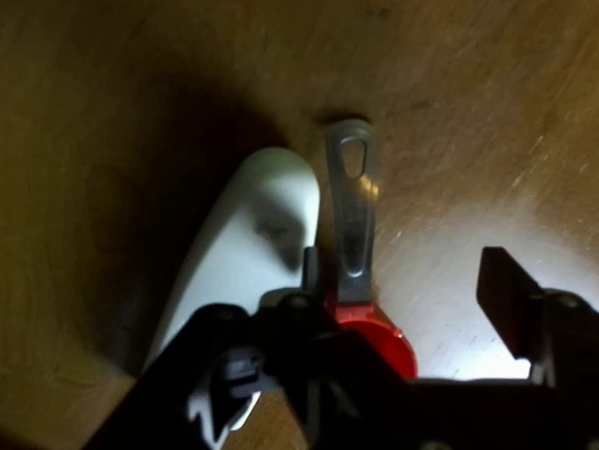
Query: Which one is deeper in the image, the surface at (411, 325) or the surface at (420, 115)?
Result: surface at (411, 325)
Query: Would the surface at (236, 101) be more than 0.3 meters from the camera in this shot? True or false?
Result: False.
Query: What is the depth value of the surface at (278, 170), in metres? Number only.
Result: 0.154
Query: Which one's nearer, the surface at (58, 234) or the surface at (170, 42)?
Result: surface at (170, 42)
